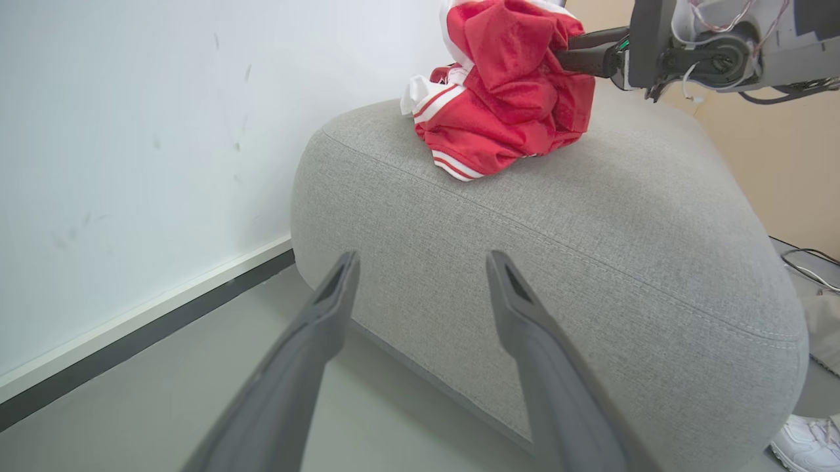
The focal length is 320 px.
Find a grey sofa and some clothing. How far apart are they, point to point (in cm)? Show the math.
Grey sofa: pixel (558, 230), depth: about 27.6 cm
Clothing: pixel (504, 98), depth: about 28.8 cm
Offset across the image: about 12.9 cm
Depth offset = 28.8 - 27.6 = 1.2 cm
Distance = sqrt(offset across the image^2 + depth offset^2) = sqrt(12.9^2 + 1.2^2) = 13.0 cm
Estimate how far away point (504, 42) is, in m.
0.259
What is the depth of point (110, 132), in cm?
30.8
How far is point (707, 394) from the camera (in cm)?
23.5
